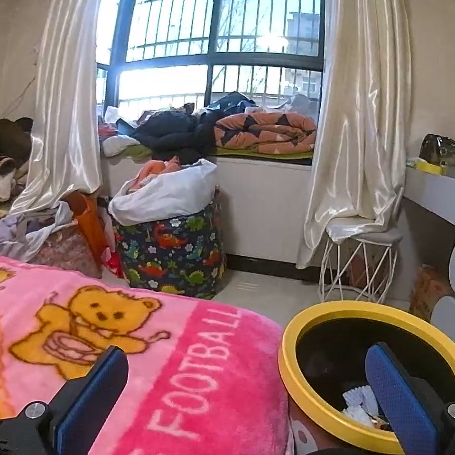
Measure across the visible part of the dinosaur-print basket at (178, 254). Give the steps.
True size ≈ 49.7 cm
Edges: (123, 269), (222, 242)
Apparent size = sqrt((222 - 123)^2 + (269 - 242)^2) = 103 px
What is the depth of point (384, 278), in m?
1.320
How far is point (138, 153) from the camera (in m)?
1.565
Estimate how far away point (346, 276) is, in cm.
146.7
